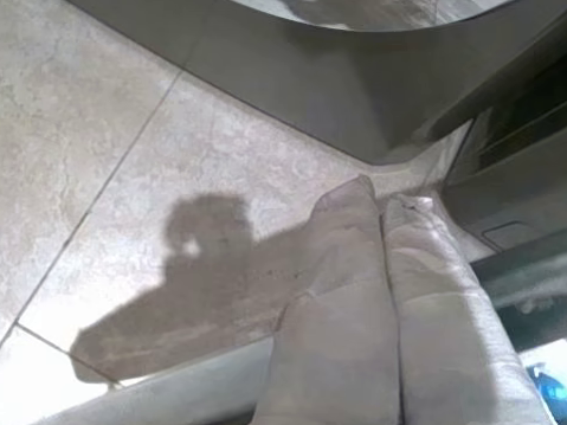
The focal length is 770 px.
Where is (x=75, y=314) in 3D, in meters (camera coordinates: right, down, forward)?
(-0.250, 0.123, 0.935)

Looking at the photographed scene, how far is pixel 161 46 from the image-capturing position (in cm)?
95.1

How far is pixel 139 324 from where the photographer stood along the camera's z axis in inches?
37.17

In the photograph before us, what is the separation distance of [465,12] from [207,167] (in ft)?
1.742

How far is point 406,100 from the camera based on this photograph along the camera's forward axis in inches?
29.84

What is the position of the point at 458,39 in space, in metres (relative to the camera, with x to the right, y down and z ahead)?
(0.137, -0.134, 0.605)

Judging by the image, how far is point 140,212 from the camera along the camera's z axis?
96.3cm

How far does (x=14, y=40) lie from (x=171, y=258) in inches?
13.09

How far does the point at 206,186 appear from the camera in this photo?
3.209ft

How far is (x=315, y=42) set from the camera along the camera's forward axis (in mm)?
738

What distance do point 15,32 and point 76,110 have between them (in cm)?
12.3

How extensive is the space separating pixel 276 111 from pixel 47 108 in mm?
281

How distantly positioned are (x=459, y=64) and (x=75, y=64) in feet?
1.750

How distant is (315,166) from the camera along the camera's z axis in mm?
1000

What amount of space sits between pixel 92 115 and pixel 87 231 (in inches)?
5.71

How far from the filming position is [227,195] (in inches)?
38.57

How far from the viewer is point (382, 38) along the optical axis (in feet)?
2.181

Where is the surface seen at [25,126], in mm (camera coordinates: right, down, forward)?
(-314, -105, 962)
